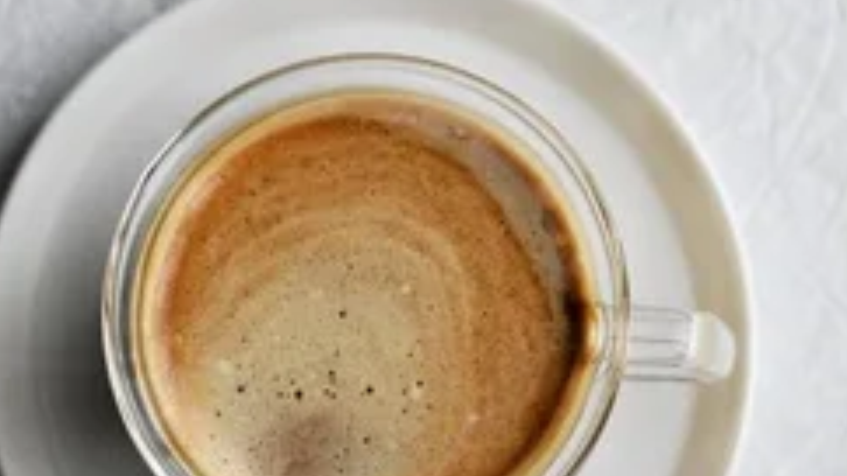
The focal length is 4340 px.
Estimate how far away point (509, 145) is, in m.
0.747
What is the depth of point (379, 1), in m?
0.758
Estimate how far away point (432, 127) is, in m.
0.749
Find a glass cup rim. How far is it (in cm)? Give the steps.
Pixel: (222, 131)
Edges: (124, 208), (607, 418)
Apparent size = √((607 − 124)² + (418 − 208)²) = 527 px
Actual size ≈ 9.0 cm
Distance = focal length × actual size ÷ apparent size = 4340 × 9.0 ÷ 527 = 74.1 cm
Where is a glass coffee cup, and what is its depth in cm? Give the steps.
Pixel: (593, 341)
Edges: (110, 271), (733, 348)
Apparent size = √((733 − 110)² + (348 − 271)²) = 628 px
Actual size ≈ 10.7 cm
Distance = focal length × actual size ÷ apparent size = 4340 × 10.7 ÷ 628 = 73.9 cm
